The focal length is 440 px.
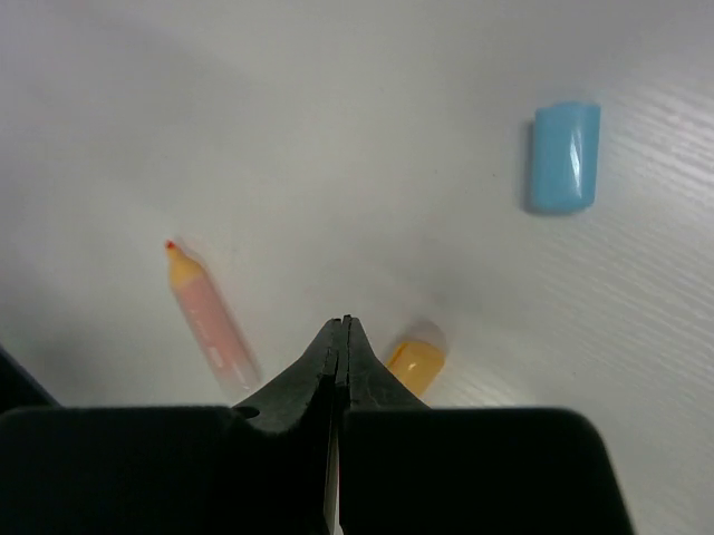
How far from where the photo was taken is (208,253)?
26.3 centimetres

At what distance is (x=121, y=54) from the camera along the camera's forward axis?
27.9cm

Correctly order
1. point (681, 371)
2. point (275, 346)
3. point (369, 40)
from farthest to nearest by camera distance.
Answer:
point (275, 346), point (369, 40), point (681, 371)

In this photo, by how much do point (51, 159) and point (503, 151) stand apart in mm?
312

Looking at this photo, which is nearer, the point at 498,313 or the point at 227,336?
the point at 498,313

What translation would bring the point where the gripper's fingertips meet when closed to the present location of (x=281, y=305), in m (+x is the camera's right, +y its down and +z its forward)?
(-0.038, 0.000, 0.096)

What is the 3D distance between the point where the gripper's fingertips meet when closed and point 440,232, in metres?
0.08

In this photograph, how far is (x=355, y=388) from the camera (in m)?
0.09

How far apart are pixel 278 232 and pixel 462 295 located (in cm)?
10.5

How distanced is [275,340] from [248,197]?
0.08 metres

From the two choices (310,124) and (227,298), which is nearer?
(310,124)

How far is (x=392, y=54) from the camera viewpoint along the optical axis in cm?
20.9

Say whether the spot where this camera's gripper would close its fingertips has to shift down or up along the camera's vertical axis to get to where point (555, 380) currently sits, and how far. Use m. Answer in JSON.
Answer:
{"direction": "down", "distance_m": 0.029}

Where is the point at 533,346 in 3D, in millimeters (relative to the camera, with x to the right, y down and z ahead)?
(77, 33, 194)

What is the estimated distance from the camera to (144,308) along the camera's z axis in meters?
0.29

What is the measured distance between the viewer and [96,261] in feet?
1.00

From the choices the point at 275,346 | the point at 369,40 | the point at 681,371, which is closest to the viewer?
the point at 681,371

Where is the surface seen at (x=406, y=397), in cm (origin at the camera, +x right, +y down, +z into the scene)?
(0.9, 2.4, 8.2)

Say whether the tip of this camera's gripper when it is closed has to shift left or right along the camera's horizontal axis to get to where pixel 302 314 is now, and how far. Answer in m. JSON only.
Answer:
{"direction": "left", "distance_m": 0.025}

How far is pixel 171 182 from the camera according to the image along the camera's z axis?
10.64 inches

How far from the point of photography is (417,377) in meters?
0.20

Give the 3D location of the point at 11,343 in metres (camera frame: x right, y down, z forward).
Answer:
(-0.282, 0.059, 0.354)

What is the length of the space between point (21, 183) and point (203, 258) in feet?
0.61

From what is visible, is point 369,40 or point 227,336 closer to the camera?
point 369,40

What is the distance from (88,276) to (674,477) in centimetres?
35.4

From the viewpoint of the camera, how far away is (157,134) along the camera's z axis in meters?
0.27

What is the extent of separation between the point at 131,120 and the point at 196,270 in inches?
4.31
